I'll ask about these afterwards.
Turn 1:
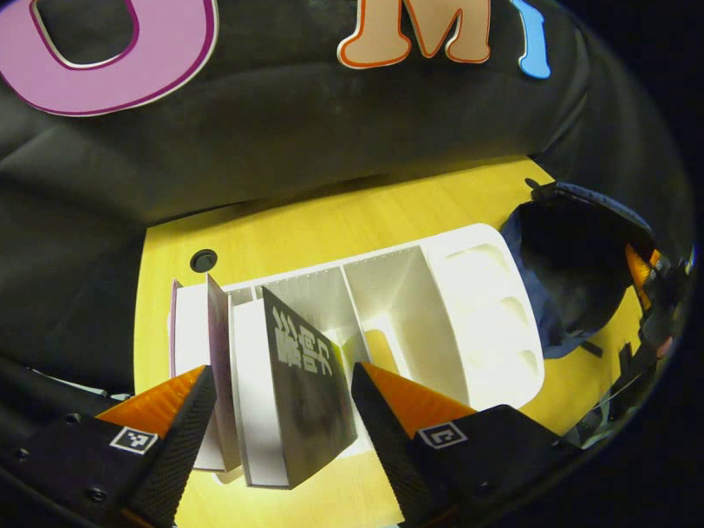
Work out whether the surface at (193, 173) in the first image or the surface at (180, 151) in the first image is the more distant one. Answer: the surface at (193, 173) in the first image
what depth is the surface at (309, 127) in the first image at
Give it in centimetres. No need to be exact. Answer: 35 cm
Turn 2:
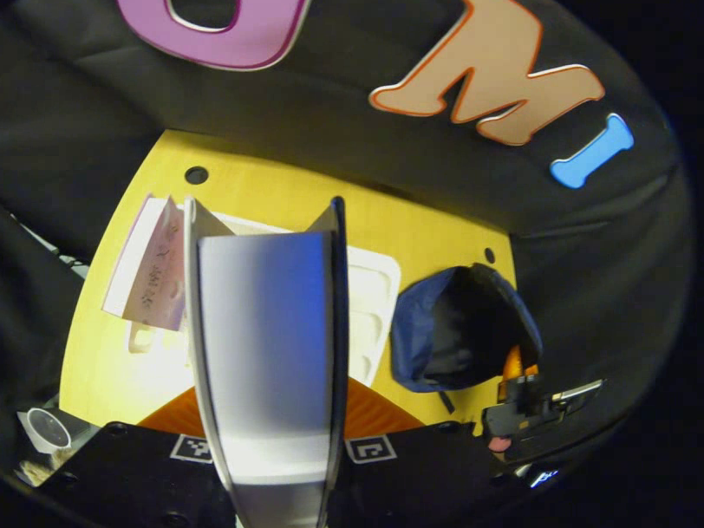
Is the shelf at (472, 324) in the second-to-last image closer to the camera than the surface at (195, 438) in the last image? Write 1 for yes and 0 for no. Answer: 0
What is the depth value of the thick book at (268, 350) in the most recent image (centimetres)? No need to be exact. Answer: 6 cm
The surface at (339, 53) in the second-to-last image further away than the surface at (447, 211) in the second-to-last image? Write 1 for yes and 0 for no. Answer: 0
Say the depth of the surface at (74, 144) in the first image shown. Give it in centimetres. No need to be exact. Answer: 18 cm
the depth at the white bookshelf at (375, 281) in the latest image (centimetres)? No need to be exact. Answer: 42 cm
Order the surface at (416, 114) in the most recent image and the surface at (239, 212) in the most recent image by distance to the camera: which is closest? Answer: the surface at (416, 114) in the most recent image
